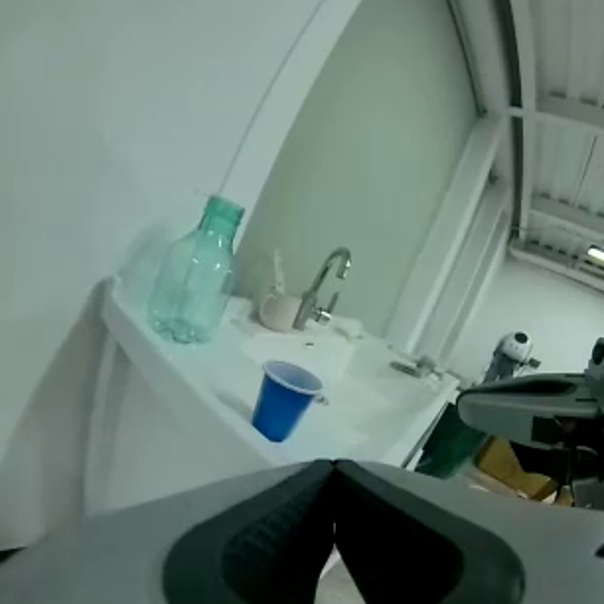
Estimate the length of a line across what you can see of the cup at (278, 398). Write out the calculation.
True size ≈ 5.4 cm
Edge pixels: (261, 387), (302, 415)
Size in pixels = √((302 − 261)² + (415 − 387)²) = 50 px
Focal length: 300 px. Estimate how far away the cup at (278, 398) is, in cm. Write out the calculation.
Distance from the camera = focal length × true size ÷ size in pixels = 300 × 5.4 ÷ 50 = 32.4 cm
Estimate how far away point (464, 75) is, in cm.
154.5
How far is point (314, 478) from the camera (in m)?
0.094
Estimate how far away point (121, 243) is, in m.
0.455
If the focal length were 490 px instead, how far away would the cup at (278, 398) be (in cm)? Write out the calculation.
Distance from the camera = focal length × true size ÷ size in pixels = 490 × 5.4 ÷ 50 = 52.9 cm
